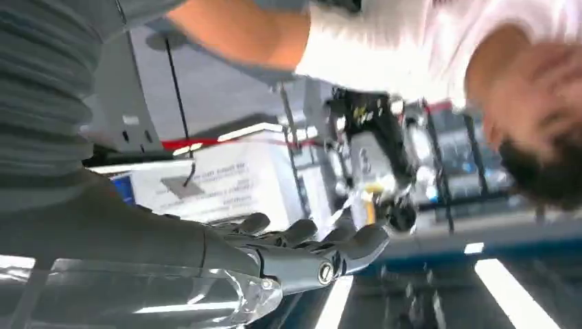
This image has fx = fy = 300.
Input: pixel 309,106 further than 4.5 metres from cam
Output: no
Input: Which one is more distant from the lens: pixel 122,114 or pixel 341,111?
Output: pixel 341,111
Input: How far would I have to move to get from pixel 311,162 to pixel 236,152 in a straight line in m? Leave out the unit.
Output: 1.61
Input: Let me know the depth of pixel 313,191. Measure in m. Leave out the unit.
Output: 6.15
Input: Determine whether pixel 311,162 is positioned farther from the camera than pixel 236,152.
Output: yes
